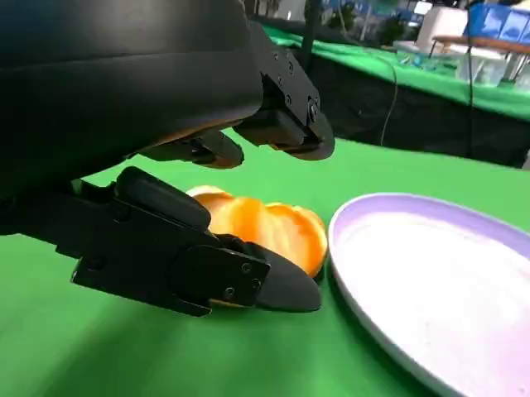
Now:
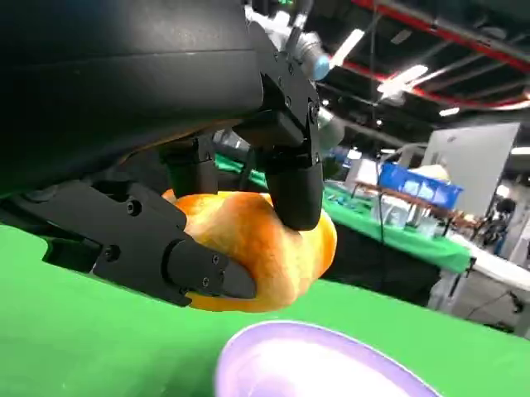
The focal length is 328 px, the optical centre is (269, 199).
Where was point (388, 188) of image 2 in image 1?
[480, 36]
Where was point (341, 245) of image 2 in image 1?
[422, 113]
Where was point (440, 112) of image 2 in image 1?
out of view
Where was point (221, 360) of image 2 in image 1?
[334, 233]
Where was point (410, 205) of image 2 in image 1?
[504, 56]
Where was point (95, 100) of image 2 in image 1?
on the gripper
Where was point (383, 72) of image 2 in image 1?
out of view
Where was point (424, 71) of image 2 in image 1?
out of view
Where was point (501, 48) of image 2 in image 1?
out of view
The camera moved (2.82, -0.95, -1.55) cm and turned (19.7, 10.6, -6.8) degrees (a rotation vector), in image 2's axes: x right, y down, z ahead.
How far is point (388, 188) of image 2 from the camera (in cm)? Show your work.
Same point in image 1: (480, 36)
Lens distortion: small
With the camera's turn undone = (480, 36) rotated by (-19.7, -10.6, 6.8) degrees = (397, 186)
Disparity in x = 397 - 388 = 9 px, too small to triangulate
Estimated depth ≈ 100.5 cm
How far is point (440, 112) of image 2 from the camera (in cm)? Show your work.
Same point in image 1: out of view, so can't triangulate
Estimated depth ≈ 585.0 cm
